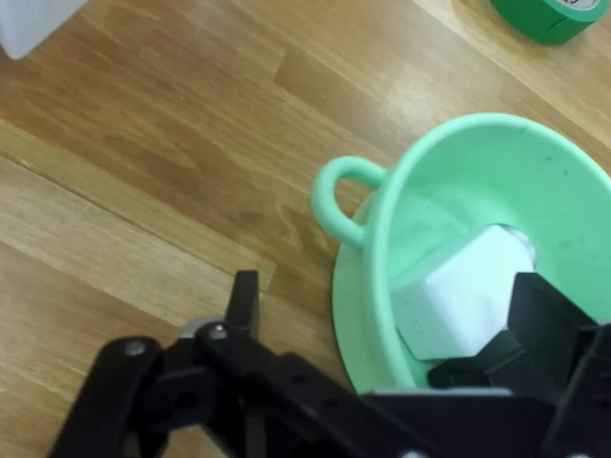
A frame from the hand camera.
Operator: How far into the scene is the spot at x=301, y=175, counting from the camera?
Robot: 21.7 centimetres
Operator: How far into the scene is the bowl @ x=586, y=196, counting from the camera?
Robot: 22.1 centimetres
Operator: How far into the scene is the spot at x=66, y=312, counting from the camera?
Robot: 16.5 centimetres
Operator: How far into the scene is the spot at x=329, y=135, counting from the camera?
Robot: 22.9 centimetres
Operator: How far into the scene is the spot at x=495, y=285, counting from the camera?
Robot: 19.3 centimetres
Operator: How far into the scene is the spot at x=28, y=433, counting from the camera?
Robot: 15.1 centimetres
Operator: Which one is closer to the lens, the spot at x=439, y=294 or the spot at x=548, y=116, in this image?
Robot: the spot at x=439, y=294
